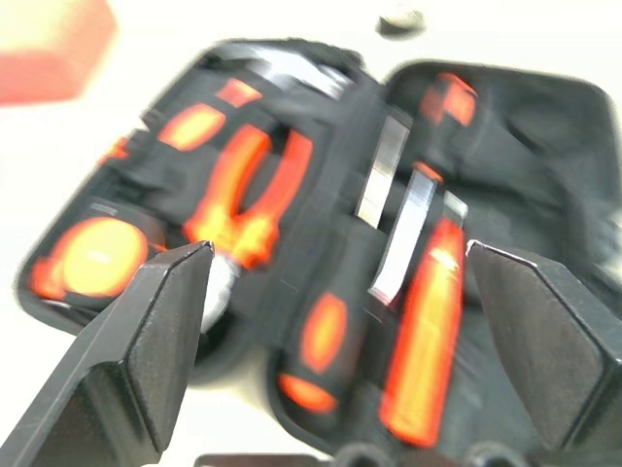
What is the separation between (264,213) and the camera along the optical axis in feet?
0.702

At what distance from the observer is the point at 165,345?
0.071m

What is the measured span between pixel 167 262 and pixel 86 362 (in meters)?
0.026

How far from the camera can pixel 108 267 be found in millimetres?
199

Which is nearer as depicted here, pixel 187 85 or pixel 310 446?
pixel 310 446

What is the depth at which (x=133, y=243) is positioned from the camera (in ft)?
0.674

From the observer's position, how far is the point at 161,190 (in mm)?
230

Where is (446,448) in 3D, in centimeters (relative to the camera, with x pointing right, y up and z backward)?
(5.3, -8.2, -14.8)

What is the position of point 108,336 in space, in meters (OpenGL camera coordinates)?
(-0.033, -0.016, -0.062)

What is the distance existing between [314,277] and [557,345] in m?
0.128

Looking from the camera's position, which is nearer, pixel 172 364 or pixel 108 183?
pixel 172 364

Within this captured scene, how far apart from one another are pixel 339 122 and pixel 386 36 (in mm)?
144

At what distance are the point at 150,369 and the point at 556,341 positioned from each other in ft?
0.235

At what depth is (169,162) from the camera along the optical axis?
238 millimetres

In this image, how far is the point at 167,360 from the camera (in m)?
0.071

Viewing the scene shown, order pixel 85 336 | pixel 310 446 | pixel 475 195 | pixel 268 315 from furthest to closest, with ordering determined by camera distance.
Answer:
pixel 475 195
pixel 268 315
pixel 310 446
pixel 85 336

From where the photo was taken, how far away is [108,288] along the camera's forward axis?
0.634 ft

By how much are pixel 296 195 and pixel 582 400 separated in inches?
6.59

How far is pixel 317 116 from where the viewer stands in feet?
0.819

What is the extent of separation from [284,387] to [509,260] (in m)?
0.113

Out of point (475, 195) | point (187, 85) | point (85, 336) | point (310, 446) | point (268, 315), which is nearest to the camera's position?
point (85, 336)

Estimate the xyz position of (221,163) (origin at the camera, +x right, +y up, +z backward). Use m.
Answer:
(-0.054, 0.045, -0.235)

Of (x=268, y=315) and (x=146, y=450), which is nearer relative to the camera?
(x=146, y=450)
